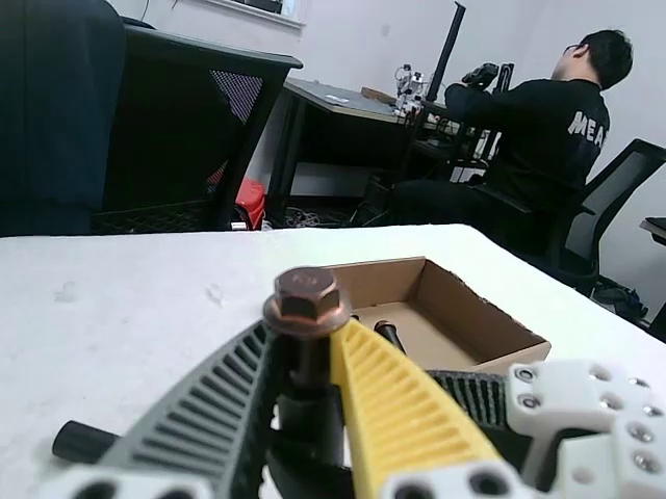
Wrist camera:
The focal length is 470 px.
distance camera to the spot at (33,77)	38.5 cm
the spot at (533,273) depth value	62.1 cm
the spot at (374,64) vs the spot at (60,394) farther	the spot at (374,64)
more remote of the spot at (96,317) and the spot at (524,31)	the spot at (524,31)
direct distance the spot at (488,44)–the spot at (533,273)	243.4 cm
the spot at (488,44) distance from lens	265.8 cm
